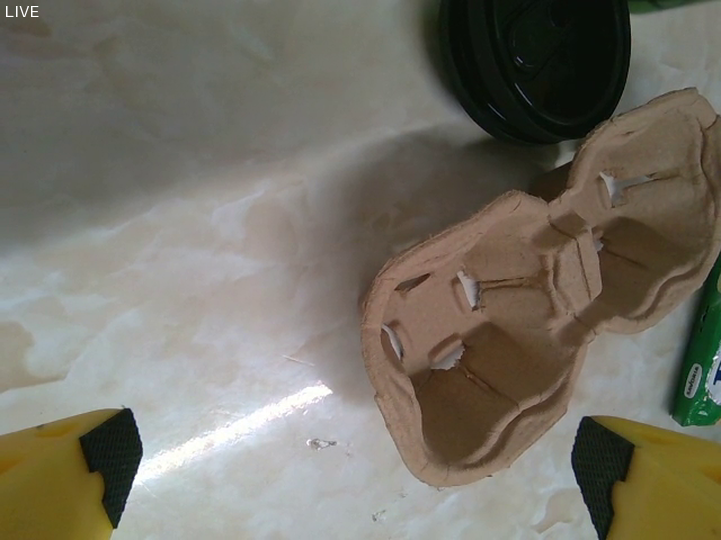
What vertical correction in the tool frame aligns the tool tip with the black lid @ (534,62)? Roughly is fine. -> Up: 0.07 m
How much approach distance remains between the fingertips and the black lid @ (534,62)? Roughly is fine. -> 0.14 m
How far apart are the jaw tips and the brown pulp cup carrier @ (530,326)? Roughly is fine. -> 0.14 m
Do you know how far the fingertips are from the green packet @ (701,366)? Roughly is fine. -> 0.31 m
